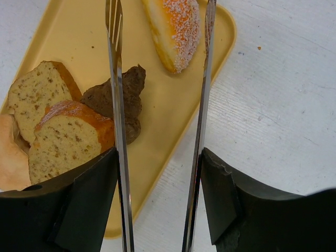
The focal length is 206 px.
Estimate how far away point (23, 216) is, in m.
0.052
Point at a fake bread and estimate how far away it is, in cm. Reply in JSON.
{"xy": [62, 141], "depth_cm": 19.3}
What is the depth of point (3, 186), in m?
0.231
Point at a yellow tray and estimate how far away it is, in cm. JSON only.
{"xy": [68, 32], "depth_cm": 25.7}
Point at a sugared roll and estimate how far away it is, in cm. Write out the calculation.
Position in the image: (175, 29)
Opposite edges: (152, 38), (199, 25)
Span in the image = sqrt((199 - 152)**2 + (38 - 25)**2) = 49 px
Real span ~ 4.8 cm
Distance = focal length * real span / span in the image = 206 * 4.8 / 49 = 20.2 cm
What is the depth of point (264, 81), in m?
0.233
